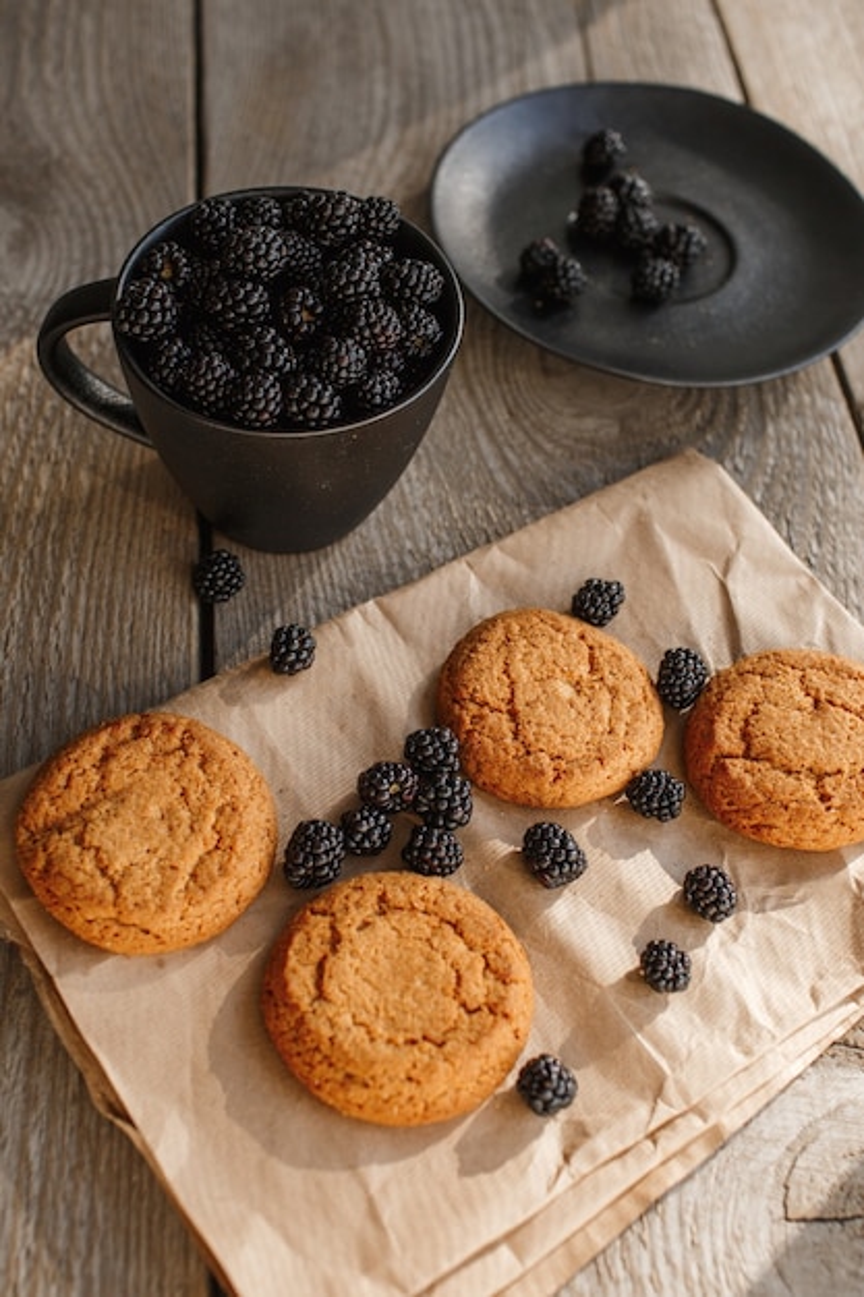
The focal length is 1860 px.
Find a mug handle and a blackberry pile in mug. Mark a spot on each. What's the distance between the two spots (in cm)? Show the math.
Mug handle: at (77, 369), depth ≈ 51.6 cm
Blackberry pile in mug: at (284, 309), depth ≈ 47.6 cm
Difference in the image plane ≈ 6.1 cm
Depth difference = 51.6 - 47.6 = 4.0 cm
Straight-line distance = √(difference in the image plane² + depth difference²) = √(6.1² + 4.0²) = 7.3 cm
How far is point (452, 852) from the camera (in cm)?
48.5
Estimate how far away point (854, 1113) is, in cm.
47.7
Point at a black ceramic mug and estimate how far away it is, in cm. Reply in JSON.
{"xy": [262, 458], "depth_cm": 48.8}
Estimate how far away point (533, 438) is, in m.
0.595
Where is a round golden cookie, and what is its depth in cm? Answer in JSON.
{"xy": [398, 999], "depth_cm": 46.0}
